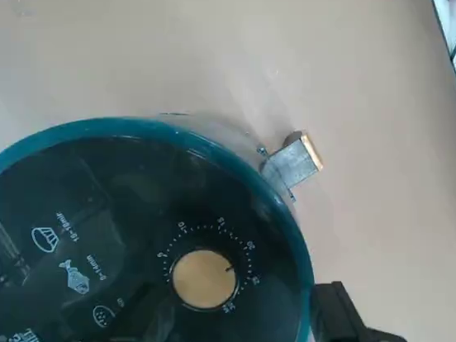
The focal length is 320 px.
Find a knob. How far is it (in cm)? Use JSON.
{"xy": [202, 279], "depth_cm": 15.4}
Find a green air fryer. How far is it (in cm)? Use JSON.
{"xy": [155, 252], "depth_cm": 17.0}
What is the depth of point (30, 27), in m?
0.386
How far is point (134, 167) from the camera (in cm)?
16.2
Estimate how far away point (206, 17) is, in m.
0.393
